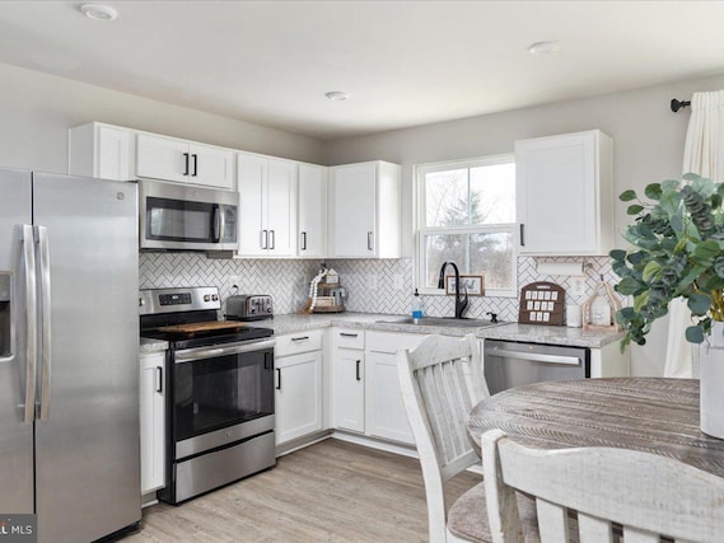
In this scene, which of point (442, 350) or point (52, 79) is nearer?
point (442, 350)

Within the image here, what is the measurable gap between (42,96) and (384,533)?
3.06 m

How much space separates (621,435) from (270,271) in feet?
11.3

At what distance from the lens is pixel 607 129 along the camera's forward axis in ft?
12.1

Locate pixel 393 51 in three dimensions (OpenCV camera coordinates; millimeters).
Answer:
(165, -1146, 2945)

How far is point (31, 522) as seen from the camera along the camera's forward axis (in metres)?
2.42

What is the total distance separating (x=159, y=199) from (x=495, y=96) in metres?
2.23

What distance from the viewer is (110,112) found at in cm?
356

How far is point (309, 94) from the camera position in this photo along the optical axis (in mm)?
3702

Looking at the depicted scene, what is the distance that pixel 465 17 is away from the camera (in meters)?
2.54

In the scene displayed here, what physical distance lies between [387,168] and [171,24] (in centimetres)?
220

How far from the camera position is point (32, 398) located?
238 centimetres

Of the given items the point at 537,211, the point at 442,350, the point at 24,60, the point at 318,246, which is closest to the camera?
the point at 442,350

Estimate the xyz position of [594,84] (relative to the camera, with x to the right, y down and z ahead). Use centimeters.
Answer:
(143, -115, 348)

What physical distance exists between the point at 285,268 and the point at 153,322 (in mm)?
1367

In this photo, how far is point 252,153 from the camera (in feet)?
13.5

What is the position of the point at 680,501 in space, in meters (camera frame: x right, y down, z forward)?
(0.41, 0.30, 0.73)

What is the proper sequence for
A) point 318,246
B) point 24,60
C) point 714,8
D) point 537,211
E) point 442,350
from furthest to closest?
point 318,246, point 537,211, point 24,60, point 714,8, point 442,350

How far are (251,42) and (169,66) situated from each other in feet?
1.99

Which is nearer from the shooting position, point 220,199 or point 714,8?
point 714,8

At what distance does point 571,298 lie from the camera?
3774mm

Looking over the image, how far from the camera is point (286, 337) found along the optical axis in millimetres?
3827
